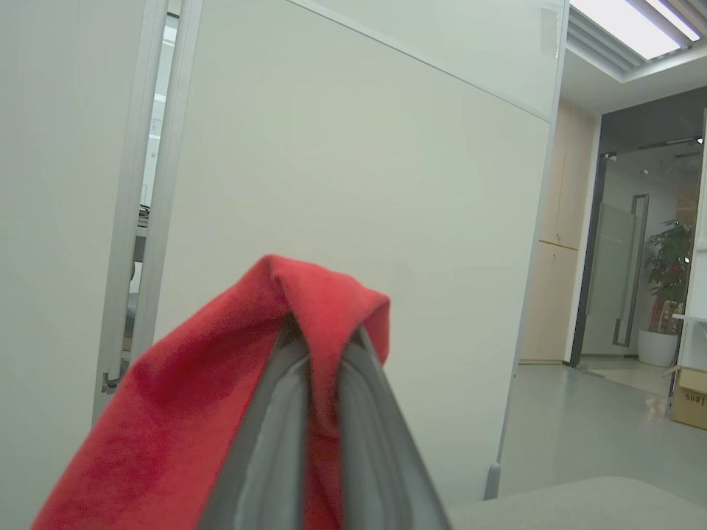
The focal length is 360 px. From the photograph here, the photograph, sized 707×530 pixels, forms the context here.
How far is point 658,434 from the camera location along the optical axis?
91.14 inches

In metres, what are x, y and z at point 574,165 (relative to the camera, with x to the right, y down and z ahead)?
(2.289, -1.044, 4.018)

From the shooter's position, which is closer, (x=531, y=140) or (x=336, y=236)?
(x=336, y=236)

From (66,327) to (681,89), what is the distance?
4935 millimetres

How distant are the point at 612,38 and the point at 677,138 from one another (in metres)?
1.265

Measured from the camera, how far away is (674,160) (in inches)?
164.83

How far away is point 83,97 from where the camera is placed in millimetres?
529

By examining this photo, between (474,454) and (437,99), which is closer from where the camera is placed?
(437,99)

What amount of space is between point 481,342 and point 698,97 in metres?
4.183

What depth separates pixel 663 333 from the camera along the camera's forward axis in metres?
4.346

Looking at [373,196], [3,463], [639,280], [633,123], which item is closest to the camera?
[3,463]

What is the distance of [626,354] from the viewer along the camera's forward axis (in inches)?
177.04

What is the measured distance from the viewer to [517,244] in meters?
1.059

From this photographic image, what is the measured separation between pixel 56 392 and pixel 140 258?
0.856 ft

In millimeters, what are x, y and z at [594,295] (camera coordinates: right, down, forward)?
(2557, 326, 4136)

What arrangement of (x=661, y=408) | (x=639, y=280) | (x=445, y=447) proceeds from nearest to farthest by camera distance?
(x=445, y=447), (x=661, y=408), (x=639, y=280)

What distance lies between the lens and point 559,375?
3414 millimetres

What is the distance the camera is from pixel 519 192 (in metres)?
1.052

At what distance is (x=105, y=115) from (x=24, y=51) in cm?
14.2

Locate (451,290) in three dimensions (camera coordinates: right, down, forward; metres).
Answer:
(0.242, 0.064, 0.946)

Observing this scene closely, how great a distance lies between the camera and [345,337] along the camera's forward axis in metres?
0.083

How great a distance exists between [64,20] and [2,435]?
0.675m

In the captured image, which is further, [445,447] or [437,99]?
[445,447]
